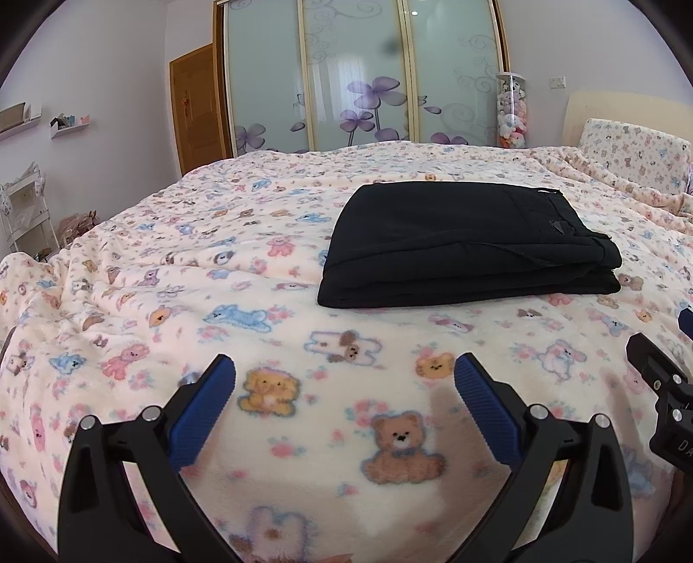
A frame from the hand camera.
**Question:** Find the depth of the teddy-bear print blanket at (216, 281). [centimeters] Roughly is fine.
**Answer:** 23 cm

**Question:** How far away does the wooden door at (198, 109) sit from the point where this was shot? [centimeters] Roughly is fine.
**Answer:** 229 cm

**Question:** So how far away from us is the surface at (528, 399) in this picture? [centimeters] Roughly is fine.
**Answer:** 10 cm

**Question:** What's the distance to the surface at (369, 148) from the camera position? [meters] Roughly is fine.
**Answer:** 1.15 m

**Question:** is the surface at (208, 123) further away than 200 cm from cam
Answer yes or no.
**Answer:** Yes

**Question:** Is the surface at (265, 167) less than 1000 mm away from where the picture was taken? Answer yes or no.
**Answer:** Yes

